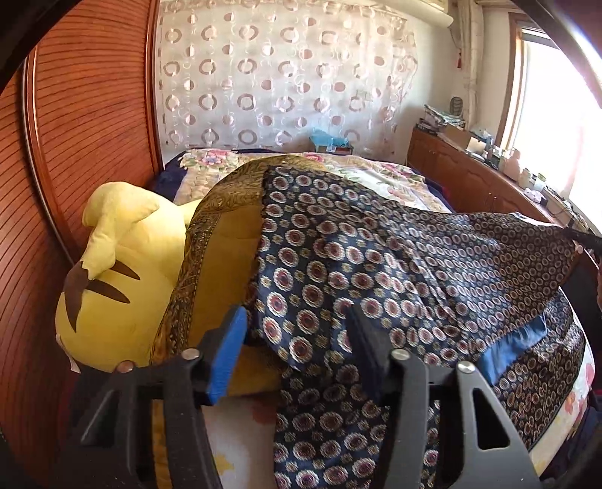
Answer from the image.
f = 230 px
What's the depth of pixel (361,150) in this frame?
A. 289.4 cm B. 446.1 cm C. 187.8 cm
C
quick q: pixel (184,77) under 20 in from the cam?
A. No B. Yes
A
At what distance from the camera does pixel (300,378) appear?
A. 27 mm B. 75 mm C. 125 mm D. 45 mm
C
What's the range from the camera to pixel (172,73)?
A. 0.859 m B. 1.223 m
B
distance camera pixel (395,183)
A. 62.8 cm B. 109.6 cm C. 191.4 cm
B
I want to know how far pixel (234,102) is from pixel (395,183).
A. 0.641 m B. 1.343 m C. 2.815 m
B
